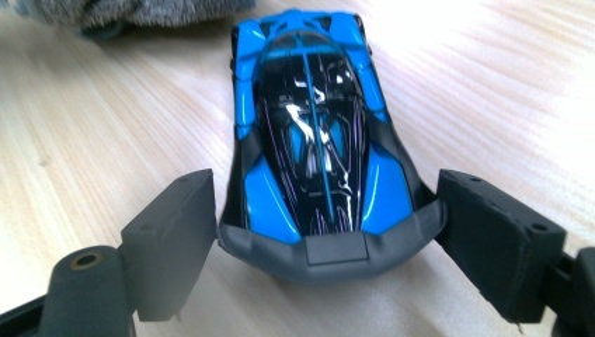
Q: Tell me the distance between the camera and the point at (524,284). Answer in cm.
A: 6.1
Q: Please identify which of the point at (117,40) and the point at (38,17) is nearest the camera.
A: point at (38,17)
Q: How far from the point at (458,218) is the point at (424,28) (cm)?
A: 14.8
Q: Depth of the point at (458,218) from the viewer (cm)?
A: 7.9
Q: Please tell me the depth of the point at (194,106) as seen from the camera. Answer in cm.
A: 16.1
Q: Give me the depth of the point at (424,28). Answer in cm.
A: 18.4
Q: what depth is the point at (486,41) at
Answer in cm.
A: 17.5
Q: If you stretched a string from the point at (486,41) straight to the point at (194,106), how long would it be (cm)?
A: 16.9
